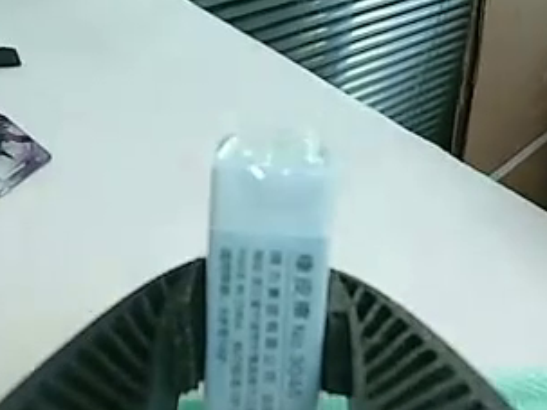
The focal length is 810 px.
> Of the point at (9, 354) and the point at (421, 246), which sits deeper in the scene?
the point at (421, 246)
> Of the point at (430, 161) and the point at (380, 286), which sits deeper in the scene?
the point at (430, 161)
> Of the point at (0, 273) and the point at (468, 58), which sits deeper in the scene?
the point at (468, 58)
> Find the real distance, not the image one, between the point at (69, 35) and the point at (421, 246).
~34.1 centimeters
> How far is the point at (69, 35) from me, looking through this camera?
~65.2 centimeters
